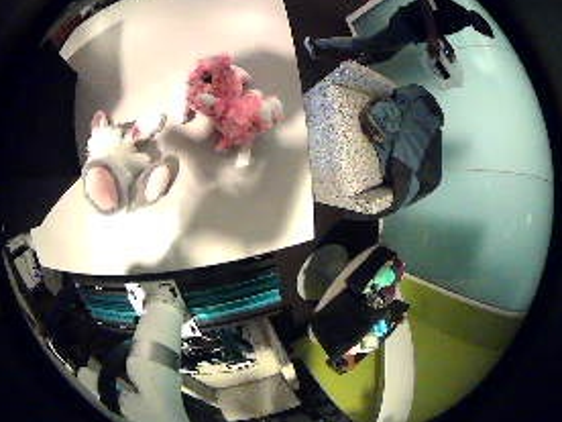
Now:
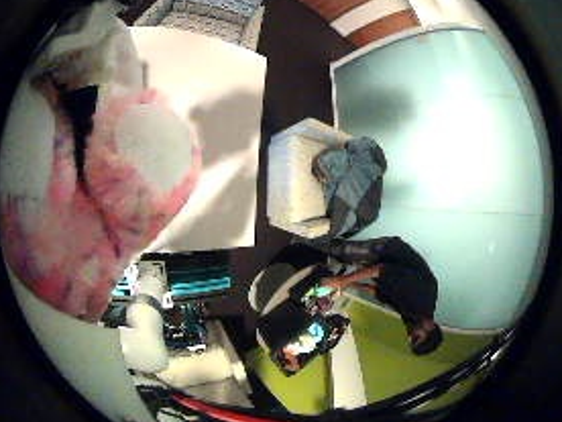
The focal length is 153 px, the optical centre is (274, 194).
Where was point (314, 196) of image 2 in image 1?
[368, 161]
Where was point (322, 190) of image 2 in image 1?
[377, 152]
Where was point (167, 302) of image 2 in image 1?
[192, 331]
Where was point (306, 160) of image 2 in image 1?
[352, 116]
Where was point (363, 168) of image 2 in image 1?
[418, 120]
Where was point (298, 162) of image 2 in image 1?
[343, 119]
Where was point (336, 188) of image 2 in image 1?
[393, 148]
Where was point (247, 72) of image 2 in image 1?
[256, 1]
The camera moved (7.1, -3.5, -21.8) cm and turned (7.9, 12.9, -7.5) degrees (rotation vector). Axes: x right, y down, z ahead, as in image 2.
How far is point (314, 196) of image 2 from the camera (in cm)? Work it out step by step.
In image 1: (368, 161)
Lens distortion: too large to triangulate
Estimated depth ≈ 117.0 cm
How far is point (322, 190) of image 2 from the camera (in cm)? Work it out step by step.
In image 1: (377, 152)
Lens distortion: too large to triangulate
Estimated depth ≈ 122.2 cm
